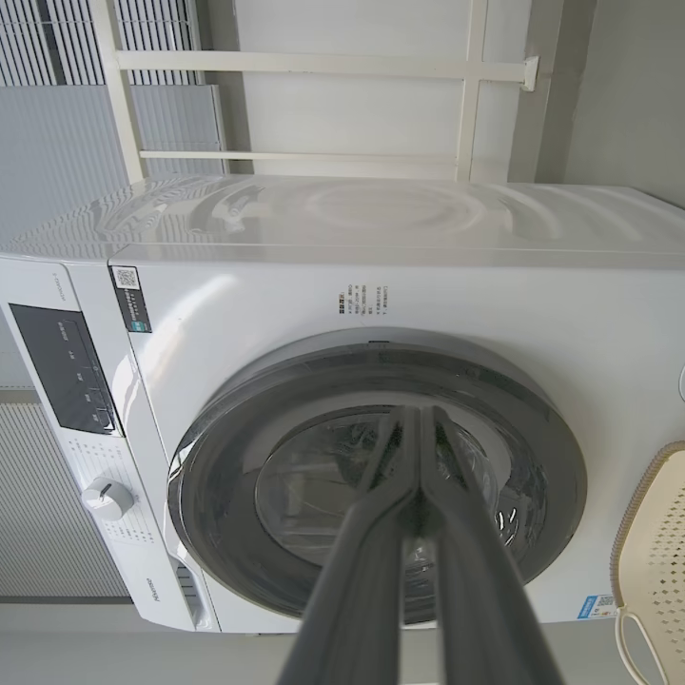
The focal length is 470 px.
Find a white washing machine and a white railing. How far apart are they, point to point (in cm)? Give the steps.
White washing machine: at (242, 307), depth ≈ 41.6 cm
White railing: at (470, 69), depth ≈ 100.5 cm
Offset in the image plane ≈ 63.0 cm
Depth offset = 100.5 - 41.6 = 58.9 cm
Straight-line distance = √(offset in the image plane² + depth offset²) = √(63.0² + 58.9²) = 86.2 cm
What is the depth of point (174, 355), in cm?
43.8
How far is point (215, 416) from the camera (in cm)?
42.6
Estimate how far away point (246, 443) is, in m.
0.465
